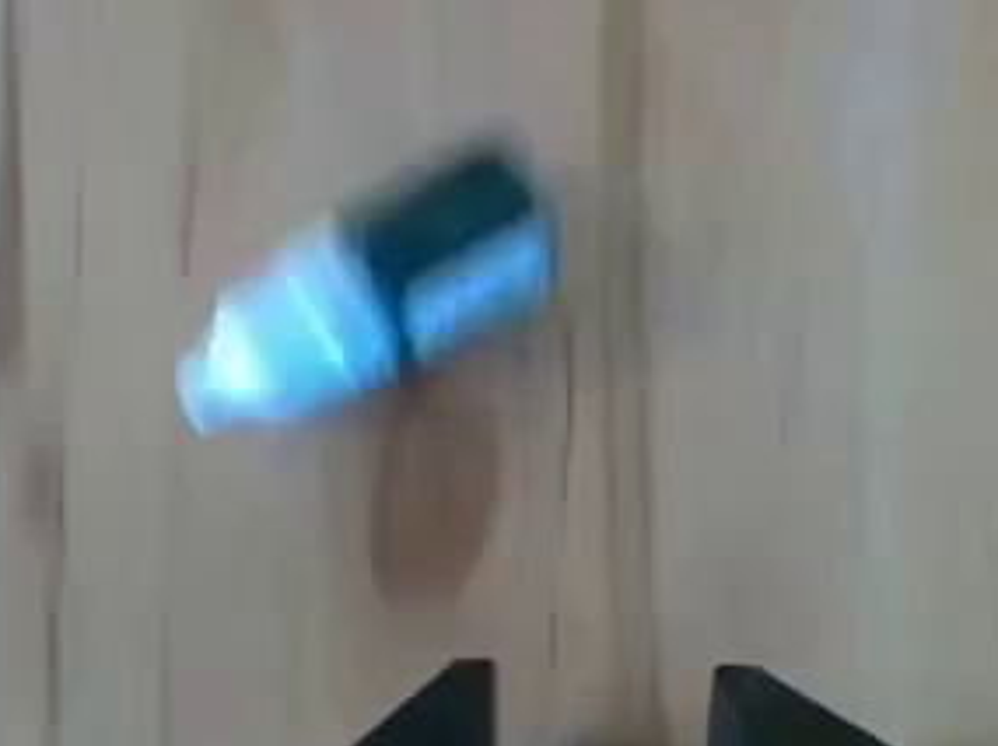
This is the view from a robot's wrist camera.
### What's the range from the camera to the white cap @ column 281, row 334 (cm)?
13.2 cm.

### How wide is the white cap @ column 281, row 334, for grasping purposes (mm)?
17 mm.

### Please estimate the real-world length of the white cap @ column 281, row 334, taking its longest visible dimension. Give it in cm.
2.6 cm.

